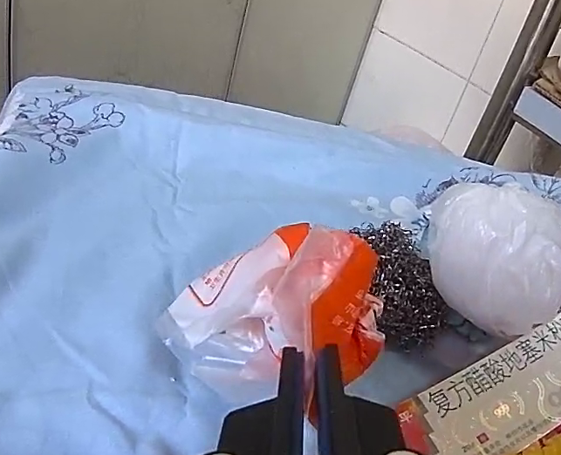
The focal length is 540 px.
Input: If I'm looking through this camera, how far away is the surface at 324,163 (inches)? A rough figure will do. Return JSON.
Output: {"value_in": 13}
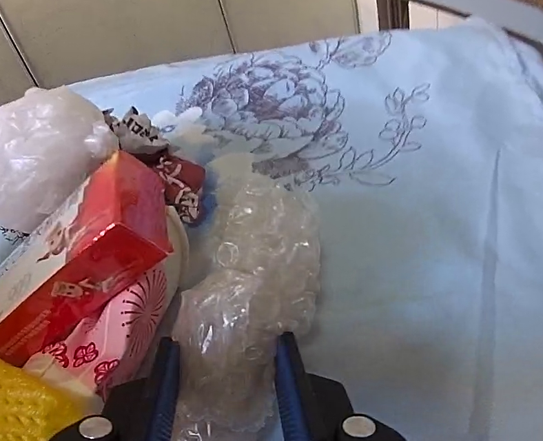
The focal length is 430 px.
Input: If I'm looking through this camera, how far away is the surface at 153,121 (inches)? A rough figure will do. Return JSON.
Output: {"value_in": 11}
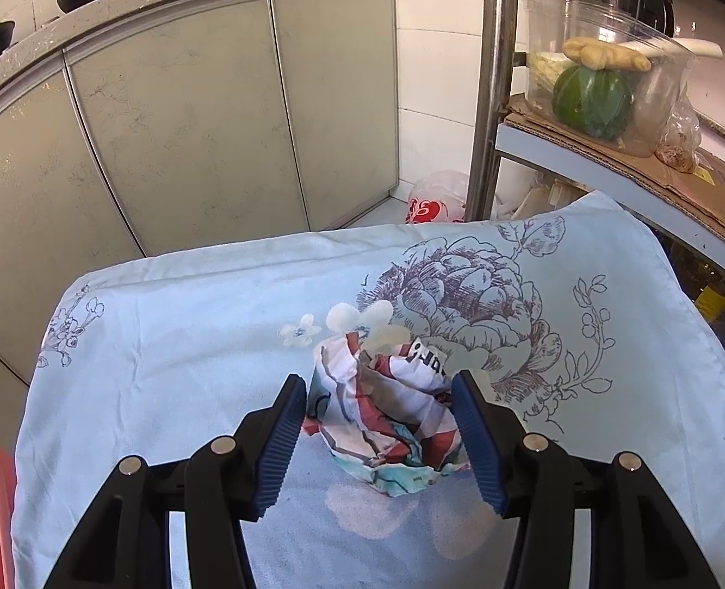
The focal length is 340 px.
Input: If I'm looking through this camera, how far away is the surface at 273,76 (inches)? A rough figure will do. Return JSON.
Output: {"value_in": 22}
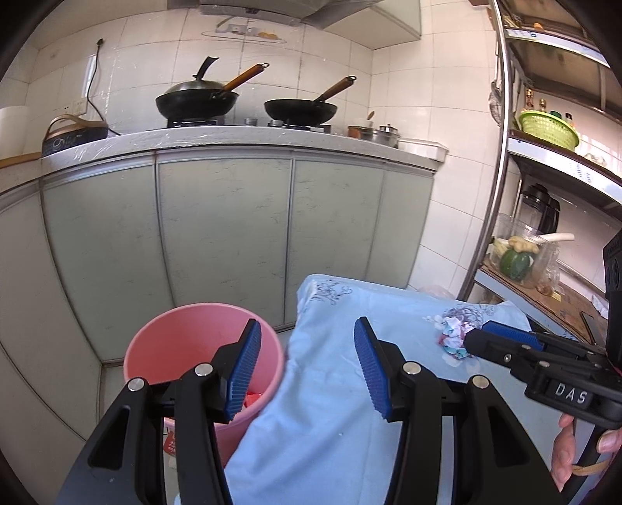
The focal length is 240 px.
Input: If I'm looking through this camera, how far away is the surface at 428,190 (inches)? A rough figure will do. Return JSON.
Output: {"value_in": 41}
